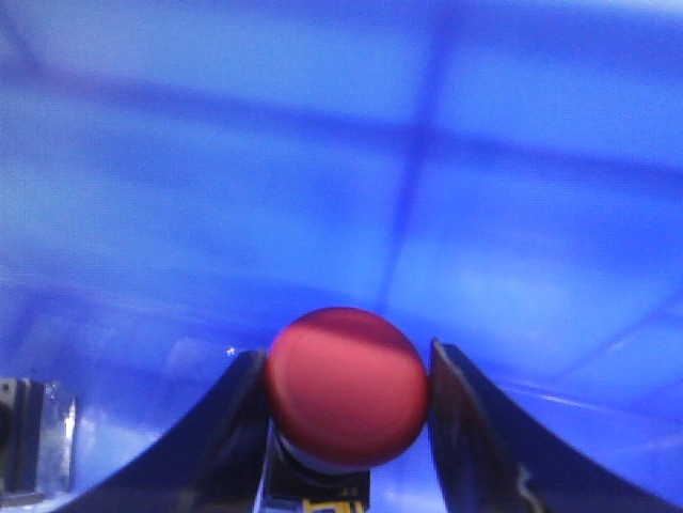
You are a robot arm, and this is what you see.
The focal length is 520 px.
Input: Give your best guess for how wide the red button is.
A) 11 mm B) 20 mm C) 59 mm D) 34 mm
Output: D)
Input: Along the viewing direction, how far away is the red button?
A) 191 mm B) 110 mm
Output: B)
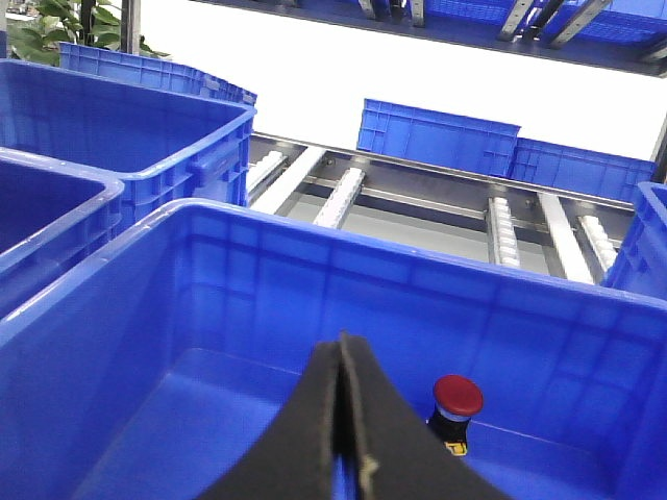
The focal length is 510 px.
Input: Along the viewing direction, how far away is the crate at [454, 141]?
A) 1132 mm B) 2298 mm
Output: A)
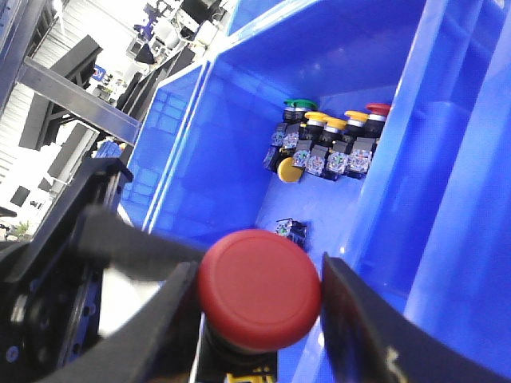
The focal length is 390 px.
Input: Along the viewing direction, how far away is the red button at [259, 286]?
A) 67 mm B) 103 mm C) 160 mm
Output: B)
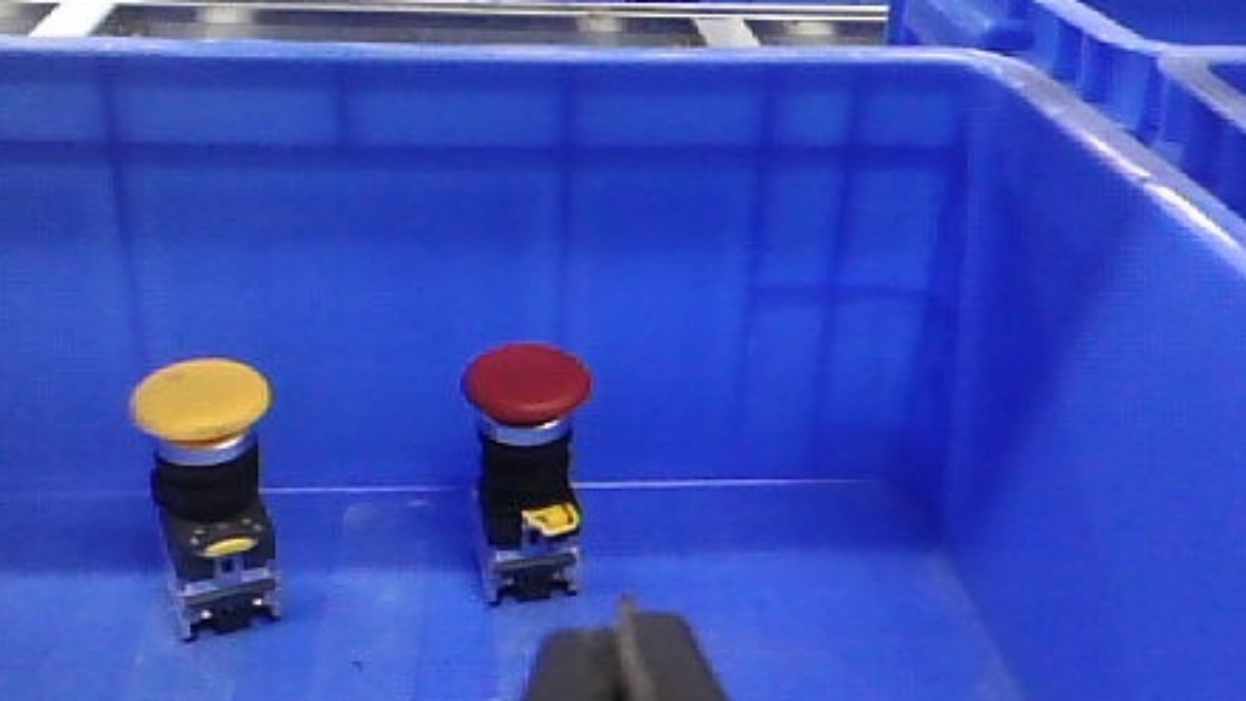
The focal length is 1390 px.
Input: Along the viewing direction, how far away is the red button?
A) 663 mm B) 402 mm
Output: B)
